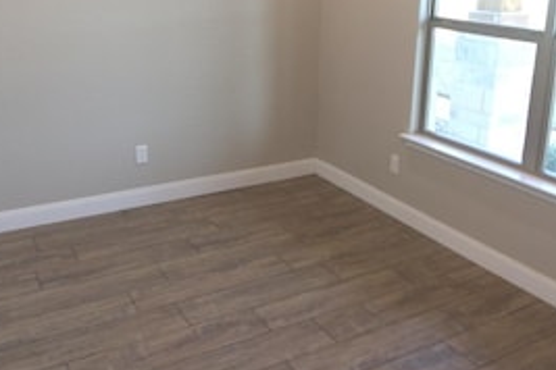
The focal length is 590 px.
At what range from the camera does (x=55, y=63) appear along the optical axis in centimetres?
345

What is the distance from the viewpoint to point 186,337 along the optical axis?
2725mm

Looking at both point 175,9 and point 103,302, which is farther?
point 175,9

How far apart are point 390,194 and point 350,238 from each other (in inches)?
19.2

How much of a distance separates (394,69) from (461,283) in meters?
1.34

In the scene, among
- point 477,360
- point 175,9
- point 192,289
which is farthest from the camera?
point 175,9

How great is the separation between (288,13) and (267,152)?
103 centimetres

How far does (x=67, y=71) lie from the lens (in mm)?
3503

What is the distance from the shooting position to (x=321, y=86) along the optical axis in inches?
170

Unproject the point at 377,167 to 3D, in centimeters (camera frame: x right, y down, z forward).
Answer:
(68, -14, 395)

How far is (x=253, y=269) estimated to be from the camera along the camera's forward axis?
326cm

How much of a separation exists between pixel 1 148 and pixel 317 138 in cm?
217

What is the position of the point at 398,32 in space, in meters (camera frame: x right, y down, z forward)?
(0.75, -0.95, 3.51)

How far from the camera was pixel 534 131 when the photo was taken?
9.50 ft

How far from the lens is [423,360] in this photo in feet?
8.46

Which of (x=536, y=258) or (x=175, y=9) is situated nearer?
(x=536, y=258)

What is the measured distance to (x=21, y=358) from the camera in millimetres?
2597

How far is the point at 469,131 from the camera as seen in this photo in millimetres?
3316

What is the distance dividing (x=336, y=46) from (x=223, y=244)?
63.2 inches

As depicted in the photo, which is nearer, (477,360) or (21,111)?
(477,360)

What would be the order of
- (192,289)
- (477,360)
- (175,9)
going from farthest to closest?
1. (175,9)
2. (192,289)
3. (477,360)

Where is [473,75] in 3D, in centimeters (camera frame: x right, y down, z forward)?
(111, -62, 322)

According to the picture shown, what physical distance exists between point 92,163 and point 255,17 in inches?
56.3
